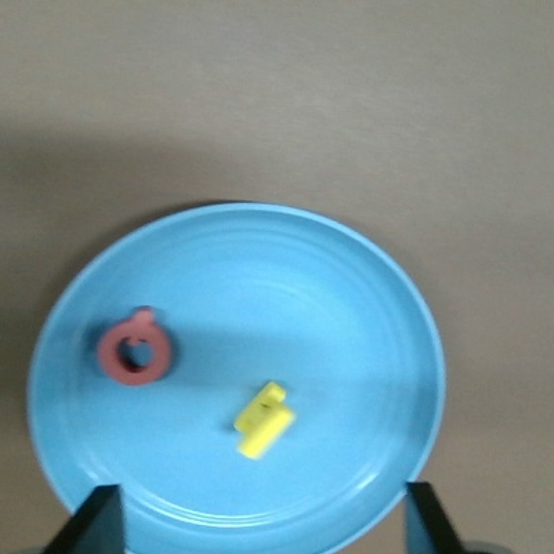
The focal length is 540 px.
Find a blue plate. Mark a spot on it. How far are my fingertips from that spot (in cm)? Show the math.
Where the fingertips would meet: at (265, 495), depth ≈ 16.4 cm
Blue plate: at (264, 292), depth ≈ 25.7 cm
Forward = object depth - fingertip depth = 25.7 - 16.4 = 9.3 cm
Right of the fingertips ≈ -0.6 cm
Down from the fingertips ≈ -6.4 cm
Straight-line distance = sqrt(forward^2 + right^2 + down^2) = sqrt(9.3^2 + (-0.6)^2 + (-6.4)^2) = 11.3 cm
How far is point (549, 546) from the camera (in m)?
0.34
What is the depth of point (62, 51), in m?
0.22
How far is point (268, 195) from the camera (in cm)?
25.1
